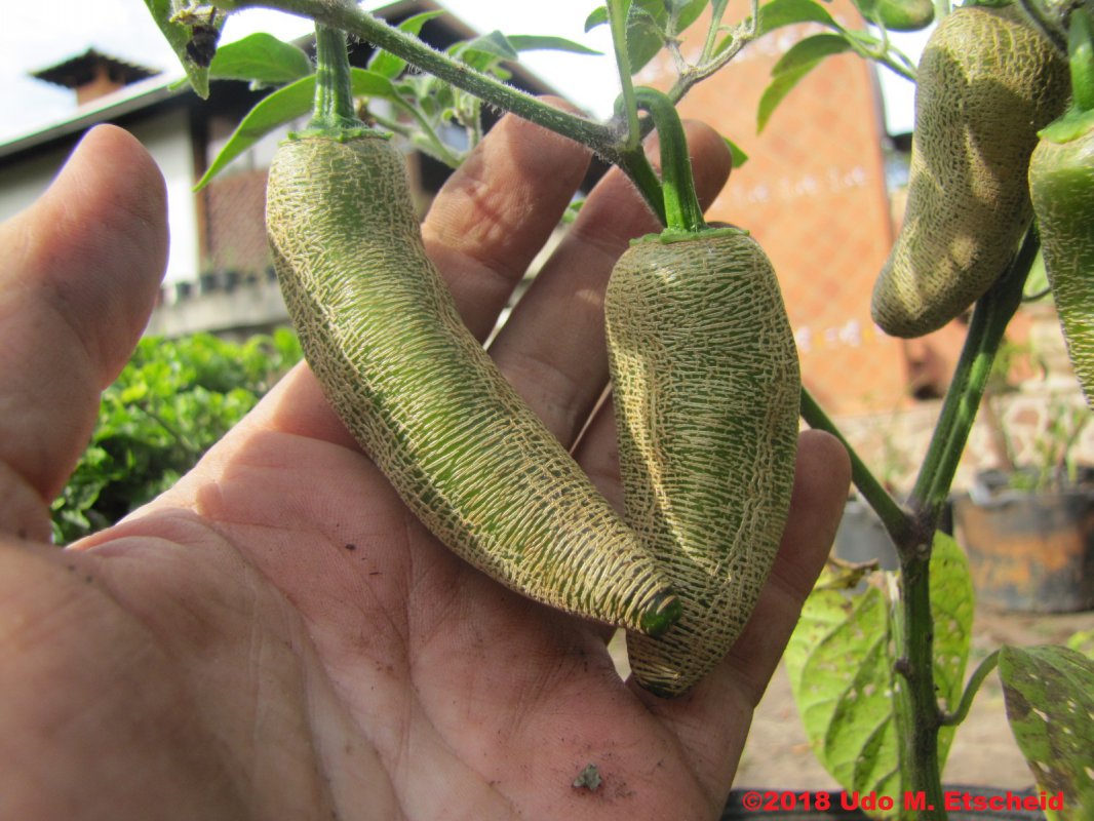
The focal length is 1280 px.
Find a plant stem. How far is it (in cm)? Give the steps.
Position in the image: (968, 386)
Opposite edges: (921, 519), (1031, 230)
Apparent size = √((1031 − 921)² + (519 − 230)²) = 309 px
Real size ≈ 6.4 cm
Distance = focal length × real size / apparent size = 1280 × 6.4 / 309 = 26.5 cm
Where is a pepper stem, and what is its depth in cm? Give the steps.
Position in the image: (673, 163)
Opposite edges: (655, 88), (691, 233)
Apparent size = √((691 − 655)² + (233 − 88)²) = 149 px
Real size ≈ 2.9 cm
Distance = focal length × real size / apparent size = 1280 × 2.9 / 149 = 24.9 cm
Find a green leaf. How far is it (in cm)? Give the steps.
Position in the image: (865, 669)
Opposite edges: (822, 764), (946, 538)
Apparent size = √((946 − 822)² + (764 − 538)²) = 258 px
Real size ≈ 6.4 cm
Distance = focal length × real size / apparent size = 1280 × 6.4 / 258 = 31.8 cm
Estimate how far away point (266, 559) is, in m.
0.269
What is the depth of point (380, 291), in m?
0.244
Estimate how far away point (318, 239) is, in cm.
24.6
